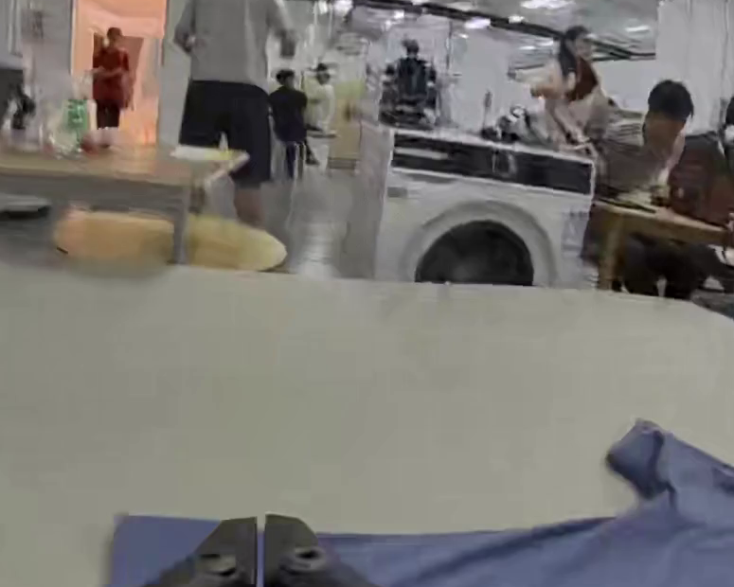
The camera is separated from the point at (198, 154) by 124.7cm.
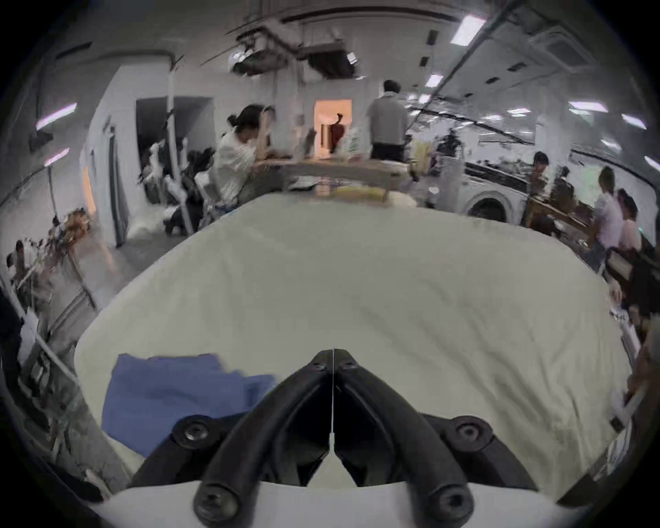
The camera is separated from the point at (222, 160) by 110.0cm.
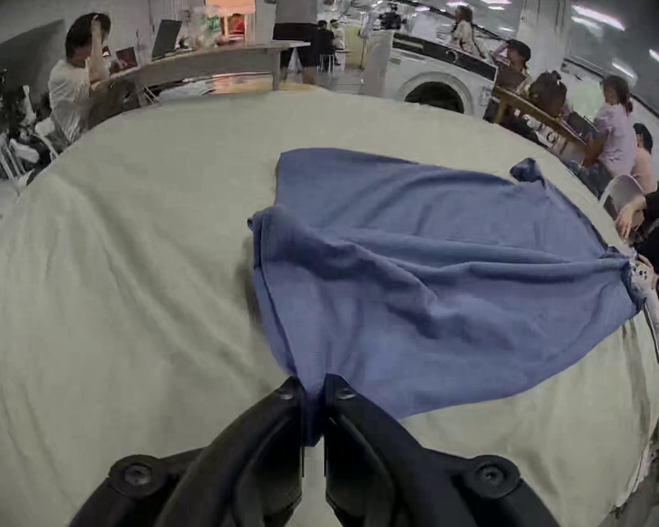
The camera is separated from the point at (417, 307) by 16.5cm.
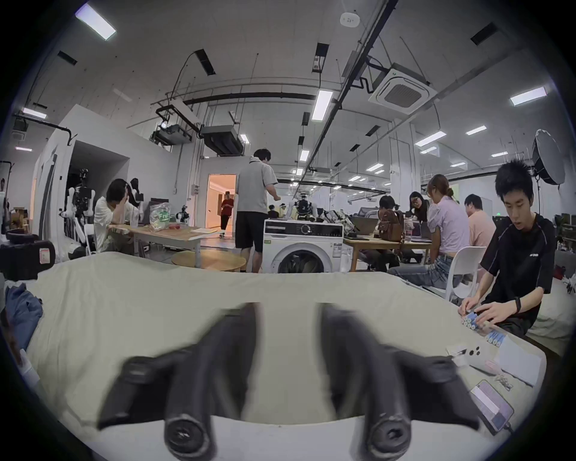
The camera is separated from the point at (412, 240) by 125.9cm.
